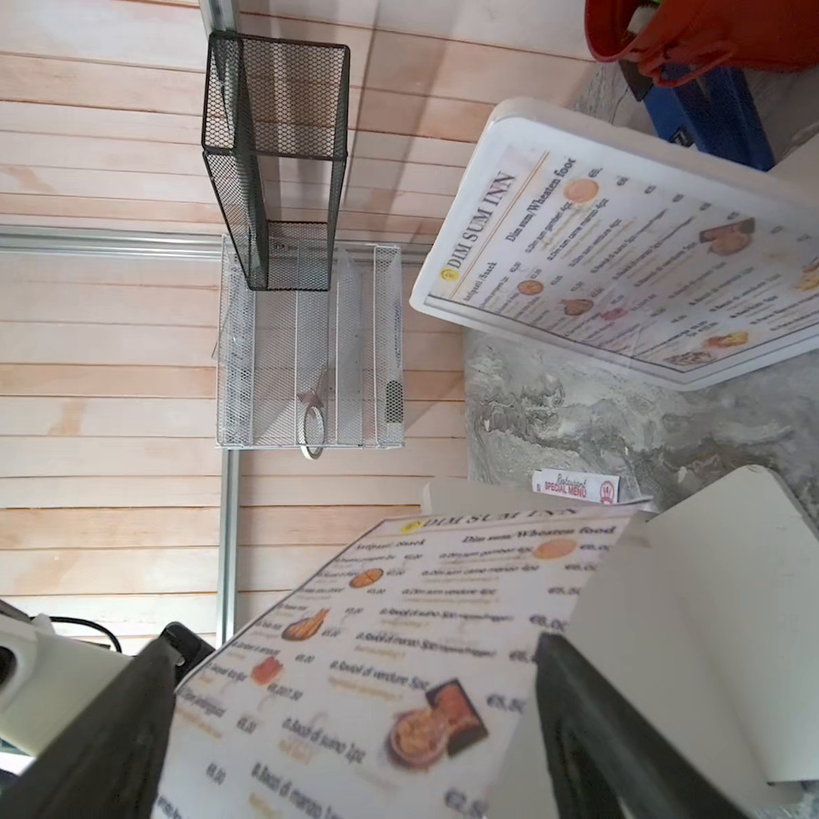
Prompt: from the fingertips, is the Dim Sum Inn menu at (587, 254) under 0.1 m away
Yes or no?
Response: no

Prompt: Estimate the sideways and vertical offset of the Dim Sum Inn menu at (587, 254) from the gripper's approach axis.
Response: right: 0.117 m; up: 0.047 m

